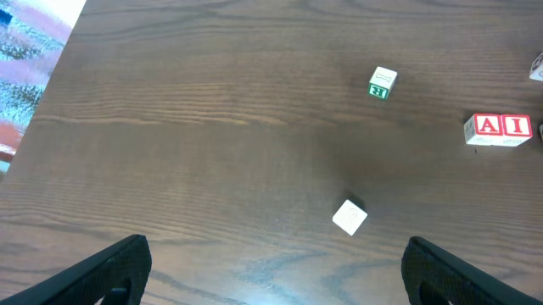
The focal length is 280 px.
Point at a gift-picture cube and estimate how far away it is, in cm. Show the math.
Location: (484, 130)
Edges: (483, 113), (483, 144)
Size in the image = 144 - 113 = 31 px
Physical size ≈ 3.9 cm
Depth = focal length × physical size / size in the image = 280 × 3.9 / 31 = 35.2 cm
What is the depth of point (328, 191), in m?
0.376
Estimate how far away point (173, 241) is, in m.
0.392
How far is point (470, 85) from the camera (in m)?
0.390
